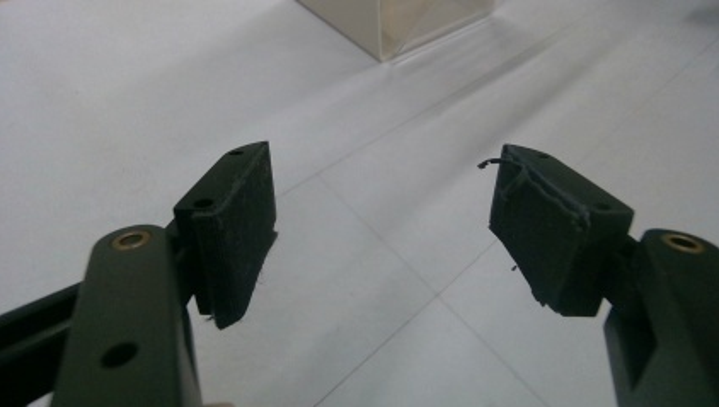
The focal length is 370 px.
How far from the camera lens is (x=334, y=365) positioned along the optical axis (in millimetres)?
146

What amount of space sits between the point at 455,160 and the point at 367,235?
73 millimetres

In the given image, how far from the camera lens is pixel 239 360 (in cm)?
14.6

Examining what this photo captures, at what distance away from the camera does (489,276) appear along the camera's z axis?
170 mm

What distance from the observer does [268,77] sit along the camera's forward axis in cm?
25.4

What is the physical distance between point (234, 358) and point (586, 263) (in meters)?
0.130

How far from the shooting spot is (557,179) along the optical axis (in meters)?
0.087

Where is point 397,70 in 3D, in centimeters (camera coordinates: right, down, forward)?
(2.7, -9.4, 26.1)

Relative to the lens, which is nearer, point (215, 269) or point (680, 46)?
point (215, 269)

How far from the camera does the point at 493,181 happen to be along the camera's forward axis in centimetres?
20.6

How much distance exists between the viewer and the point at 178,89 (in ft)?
0.796

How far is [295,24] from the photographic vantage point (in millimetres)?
297

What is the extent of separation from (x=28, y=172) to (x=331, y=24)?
22.4cm

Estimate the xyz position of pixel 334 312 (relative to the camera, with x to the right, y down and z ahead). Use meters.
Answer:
(-0.011, 0.046, 0.157)

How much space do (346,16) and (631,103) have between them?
0.214m

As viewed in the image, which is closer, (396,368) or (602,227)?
(602,227)

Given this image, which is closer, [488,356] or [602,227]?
[602,227]
